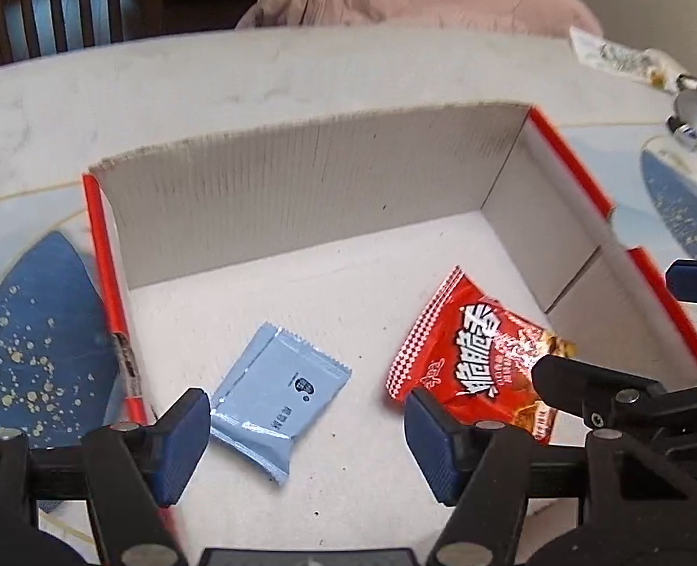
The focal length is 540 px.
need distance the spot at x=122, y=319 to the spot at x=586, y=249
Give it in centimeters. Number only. 27.0
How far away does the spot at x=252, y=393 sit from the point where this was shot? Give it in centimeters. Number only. 27.9
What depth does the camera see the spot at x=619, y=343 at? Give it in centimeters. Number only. 30.3
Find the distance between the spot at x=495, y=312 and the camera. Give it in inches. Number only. 12.8
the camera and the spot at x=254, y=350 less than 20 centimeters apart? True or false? False.
